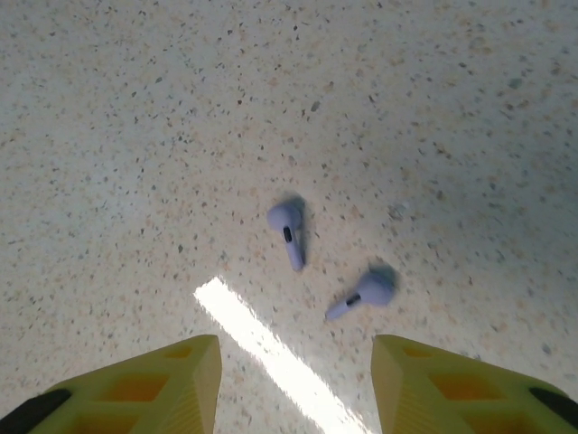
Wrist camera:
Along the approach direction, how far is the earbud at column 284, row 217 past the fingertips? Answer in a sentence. To be level with the earbud at column 284, row 217, the gripper must still advance 8.2 centimetres.
